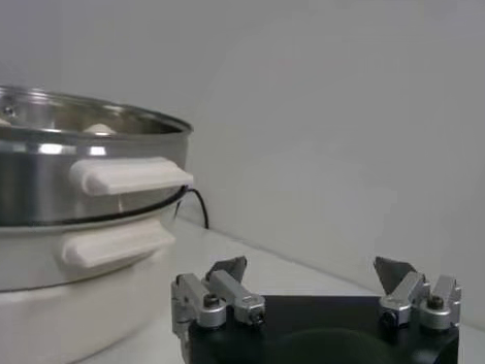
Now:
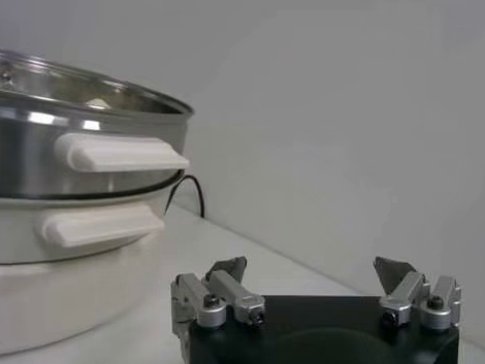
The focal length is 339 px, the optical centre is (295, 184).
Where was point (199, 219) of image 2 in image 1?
[204, 229]
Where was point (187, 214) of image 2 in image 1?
[191, 226]
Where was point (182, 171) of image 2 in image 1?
[186, 186]
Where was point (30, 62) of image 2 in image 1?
[31, 94]
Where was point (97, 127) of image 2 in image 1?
[103, 152]
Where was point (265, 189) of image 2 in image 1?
[266, 196]
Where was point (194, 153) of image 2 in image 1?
[194, 166]
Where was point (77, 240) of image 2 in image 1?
[97, 260]
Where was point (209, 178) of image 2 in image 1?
[212, 188]
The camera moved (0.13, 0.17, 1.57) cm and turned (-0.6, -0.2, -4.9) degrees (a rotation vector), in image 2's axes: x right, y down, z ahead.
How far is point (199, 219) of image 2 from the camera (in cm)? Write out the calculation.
Match in image 1: (204, 229)
Lens distortion: small
With the camera's turn undone = (204, 229) rotated by (0.6, 0.2, 4.9) degrees = (202, 217)
Shift in x = 202 - 199 = 3 px, too small to triangulate
Estimated depth: about 64.4 cm
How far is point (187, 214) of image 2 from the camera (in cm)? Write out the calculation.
Match in image 1: (191, 226)
Lens distortion: small
With the camera's turn undone = (191, 226) rotated by (0.6, 0.2, 4.9) degrees = (189, 213)
Shift in x = 189 - 187 = 2 px, too small to triangulate
Estimated depth: about 65.2 cm
